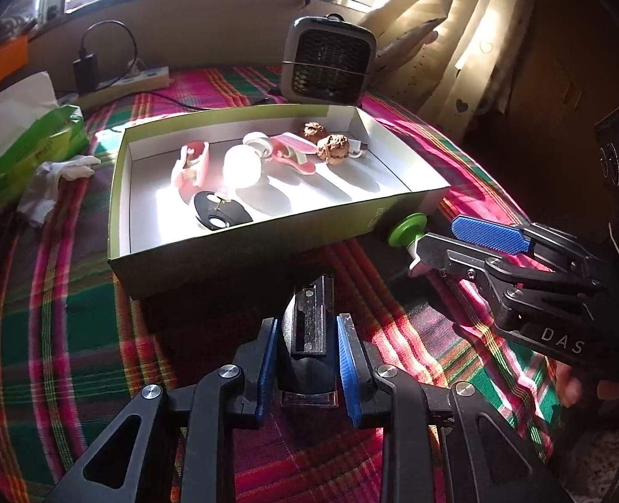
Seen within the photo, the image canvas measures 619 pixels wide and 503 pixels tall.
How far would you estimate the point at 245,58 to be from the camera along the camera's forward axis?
0.471 m

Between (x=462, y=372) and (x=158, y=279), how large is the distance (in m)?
0.181

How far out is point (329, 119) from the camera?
256 mm

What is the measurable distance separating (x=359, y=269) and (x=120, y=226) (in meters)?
0.147

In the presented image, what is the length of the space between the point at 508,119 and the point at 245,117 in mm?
995

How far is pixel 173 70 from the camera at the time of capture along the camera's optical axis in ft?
1.279

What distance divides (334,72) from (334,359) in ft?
1.071

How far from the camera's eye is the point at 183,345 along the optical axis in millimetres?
110

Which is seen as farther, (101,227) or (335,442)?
(101,227)

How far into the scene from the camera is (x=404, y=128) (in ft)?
1.154

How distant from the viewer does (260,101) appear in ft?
0.958

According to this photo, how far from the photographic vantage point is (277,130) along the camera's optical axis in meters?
0.236

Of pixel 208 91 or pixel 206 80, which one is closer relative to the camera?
pixel 208 91

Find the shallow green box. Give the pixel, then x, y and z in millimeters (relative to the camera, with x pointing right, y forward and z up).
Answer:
(264, 239), at (-22, 128, 6)

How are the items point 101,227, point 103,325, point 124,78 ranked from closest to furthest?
point 103,325
point 101,227
point 124,78

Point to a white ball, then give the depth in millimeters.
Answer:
(243, 165), 170 millimeters

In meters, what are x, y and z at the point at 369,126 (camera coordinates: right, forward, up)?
(0.064, 0.250, 0.134)

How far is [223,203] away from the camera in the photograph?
0.491ft

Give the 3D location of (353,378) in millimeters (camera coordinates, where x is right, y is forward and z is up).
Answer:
(14, 75, -41)
